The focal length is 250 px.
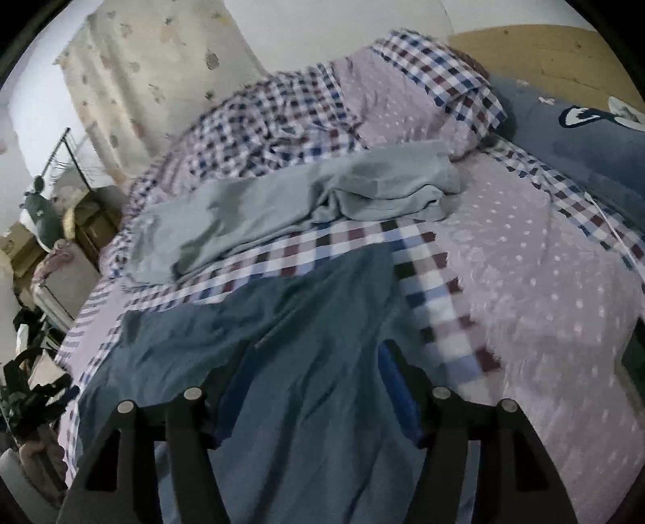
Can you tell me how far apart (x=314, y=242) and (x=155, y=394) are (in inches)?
11.76

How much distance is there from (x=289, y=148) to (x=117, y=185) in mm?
1367

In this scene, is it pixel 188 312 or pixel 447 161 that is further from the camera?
pixel 447 161

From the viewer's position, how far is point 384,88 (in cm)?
51.2

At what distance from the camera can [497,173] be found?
0.353 metres

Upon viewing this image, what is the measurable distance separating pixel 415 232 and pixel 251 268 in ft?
0.803

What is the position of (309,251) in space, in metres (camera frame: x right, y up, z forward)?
(-0.013, 0.041, 0.358)

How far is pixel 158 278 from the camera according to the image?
19.53 inches

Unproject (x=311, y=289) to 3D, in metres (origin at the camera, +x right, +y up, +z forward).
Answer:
(-0.007, -0.010, 0.263)

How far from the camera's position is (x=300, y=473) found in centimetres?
13.0

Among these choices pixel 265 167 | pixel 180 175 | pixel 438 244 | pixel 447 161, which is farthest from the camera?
pixel 180 175

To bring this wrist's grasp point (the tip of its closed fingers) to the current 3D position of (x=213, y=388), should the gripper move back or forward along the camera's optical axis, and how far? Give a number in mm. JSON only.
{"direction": "back", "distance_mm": 53}

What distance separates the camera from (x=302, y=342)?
0.694 ft

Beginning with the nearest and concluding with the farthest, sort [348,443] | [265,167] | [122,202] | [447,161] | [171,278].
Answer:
[348,443] < [447,161] < [171,278] < [265,167] < [122,202]

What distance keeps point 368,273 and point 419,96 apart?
49.7cm

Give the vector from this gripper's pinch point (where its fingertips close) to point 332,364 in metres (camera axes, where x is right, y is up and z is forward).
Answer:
(0.010, -0.031, 0.061)

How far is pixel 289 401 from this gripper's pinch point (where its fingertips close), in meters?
0.076

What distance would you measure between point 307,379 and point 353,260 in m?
0.141

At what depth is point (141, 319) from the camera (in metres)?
0.363

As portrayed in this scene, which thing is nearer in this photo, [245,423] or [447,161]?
[245,423]

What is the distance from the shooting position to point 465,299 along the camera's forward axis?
20.9 centimetres

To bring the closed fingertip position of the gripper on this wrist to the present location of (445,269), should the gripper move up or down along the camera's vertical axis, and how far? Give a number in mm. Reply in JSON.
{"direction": "up", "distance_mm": 48}

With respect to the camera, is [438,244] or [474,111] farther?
[474,111]

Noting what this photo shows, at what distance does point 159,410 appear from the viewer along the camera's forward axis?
6.5 cm

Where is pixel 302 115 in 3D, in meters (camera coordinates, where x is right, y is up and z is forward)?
(-0.047, 0.505, 0.641)

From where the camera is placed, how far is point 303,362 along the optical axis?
0.641ft

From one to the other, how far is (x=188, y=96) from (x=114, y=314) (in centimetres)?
109.3
